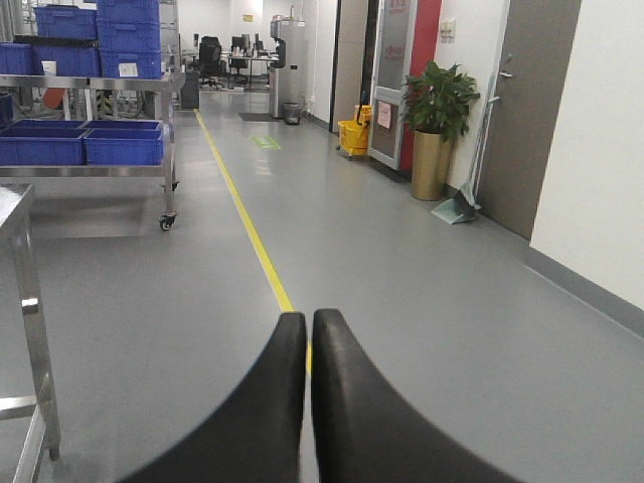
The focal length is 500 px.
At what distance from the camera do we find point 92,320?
1.983 meters

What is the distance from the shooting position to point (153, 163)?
287.1cm

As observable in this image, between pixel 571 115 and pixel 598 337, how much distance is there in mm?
1072

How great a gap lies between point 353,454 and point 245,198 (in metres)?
3.569

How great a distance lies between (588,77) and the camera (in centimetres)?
235.9

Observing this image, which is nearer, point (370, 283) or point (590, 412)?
point (590, 412)

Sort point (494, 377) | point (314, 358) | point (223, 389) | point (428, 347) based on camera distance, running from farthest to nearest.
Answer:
point (428, 347)
point (494, 377)
point (223, 389)
point (314, 358)

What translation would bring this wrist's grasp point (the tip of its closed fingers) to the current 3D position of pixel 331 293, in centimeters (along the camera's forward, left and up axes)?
(219.7, -8.7, -31.6)

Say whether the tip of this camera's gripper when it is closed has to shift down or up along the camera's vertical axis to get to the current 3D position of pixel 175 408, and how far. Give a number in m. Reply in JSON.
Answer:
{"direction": "down", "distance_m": 0.554}

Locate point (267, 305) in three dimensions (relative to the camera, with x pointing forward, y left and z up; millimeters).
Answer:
(2168, 199, -377)

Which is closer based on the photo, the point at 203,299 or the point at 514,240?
the point at 203,299

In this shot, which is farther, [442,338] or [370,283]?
[370,283]

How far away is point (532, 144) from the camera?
3.065m

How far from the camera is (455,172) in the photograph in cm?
378.0

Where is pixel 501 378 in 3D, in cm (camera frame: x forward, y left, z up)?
(178.5, -67.1, -56.9)

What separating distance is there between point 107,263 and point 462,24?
2934 mm

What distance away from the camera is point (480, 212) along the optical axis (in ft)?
11.676

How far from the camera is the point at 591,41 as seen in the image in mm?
2341

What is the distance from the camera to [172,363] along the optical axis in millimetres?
1748

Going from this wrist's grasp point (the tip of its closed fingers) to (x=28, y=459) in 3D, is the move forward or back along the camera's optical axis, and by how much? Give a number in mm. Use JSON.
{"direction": "forward", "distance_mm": 1003}

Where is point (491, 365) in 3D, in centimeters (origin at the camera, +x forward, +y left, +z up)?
(185.6, -66.1, -54.4)

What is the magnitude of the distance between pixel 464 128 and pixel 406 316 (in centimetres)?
194.4

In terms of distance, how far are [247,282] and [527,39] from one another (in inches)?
89.09

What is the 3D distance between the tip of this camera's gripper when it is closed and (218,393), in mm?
1619

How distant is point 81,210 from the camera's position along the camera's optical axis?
314.5 centimetres

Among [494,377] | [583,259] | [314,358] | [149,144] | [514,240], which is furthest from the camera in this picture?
[514,240]

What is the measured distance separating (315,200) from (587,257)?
1.825 metres
